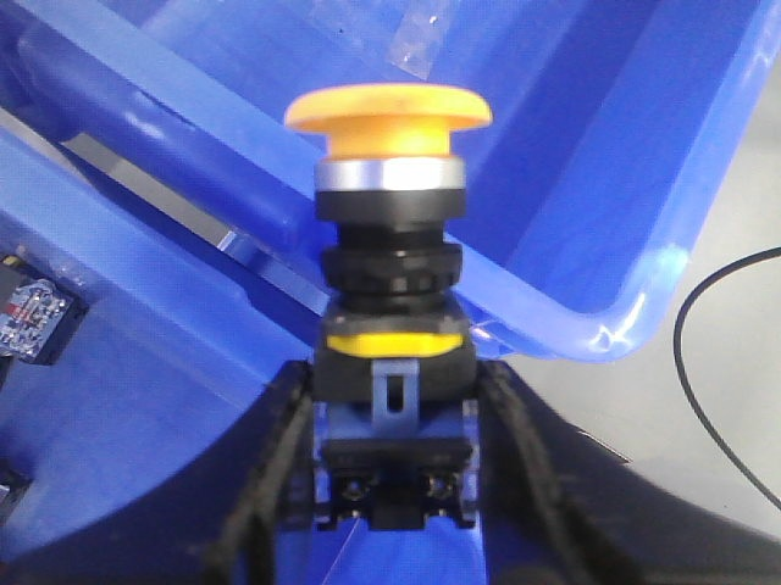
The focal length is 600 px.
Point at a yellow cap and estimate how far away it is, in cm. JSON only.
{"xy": [375, 121], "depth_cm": 10.3}
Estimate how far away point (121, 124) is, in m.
0.199
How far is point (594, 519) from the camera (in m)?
0.064
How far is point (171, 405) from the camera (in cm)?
30.2
